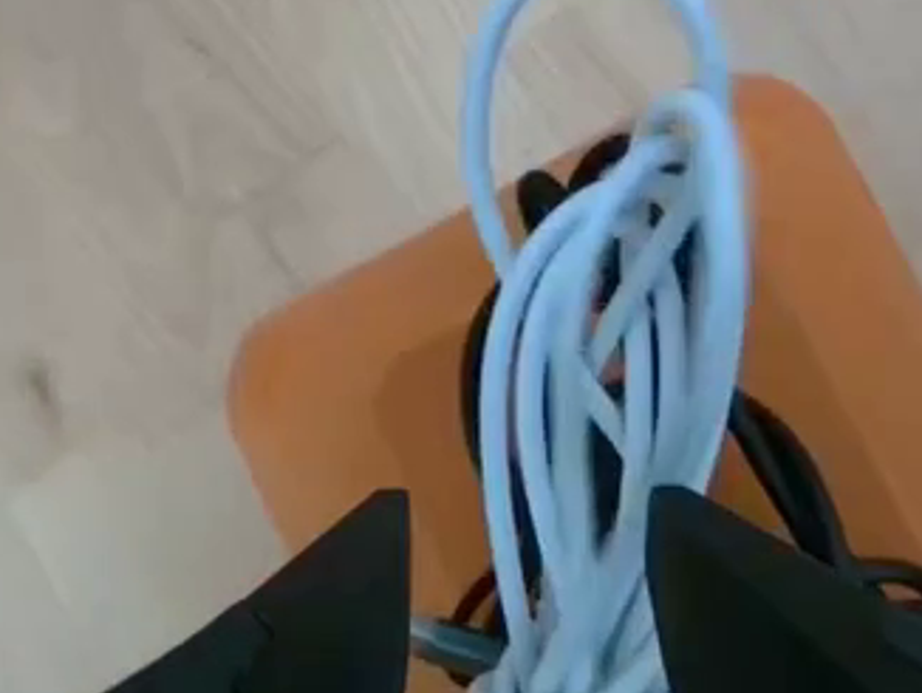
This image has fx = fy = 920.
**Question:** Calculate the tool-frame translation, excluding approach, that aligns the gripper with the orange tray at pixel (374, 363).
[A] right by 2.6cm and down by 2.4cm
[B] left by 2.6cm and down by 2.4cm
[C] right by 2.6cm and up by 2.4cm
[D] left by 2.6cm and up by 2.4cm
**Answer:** [B] left by 2.6cm and down by 2.4cm

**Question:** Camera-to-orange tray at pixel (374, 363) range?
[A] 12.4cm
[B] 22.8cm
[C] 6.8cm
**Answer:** [B] 22.8cm

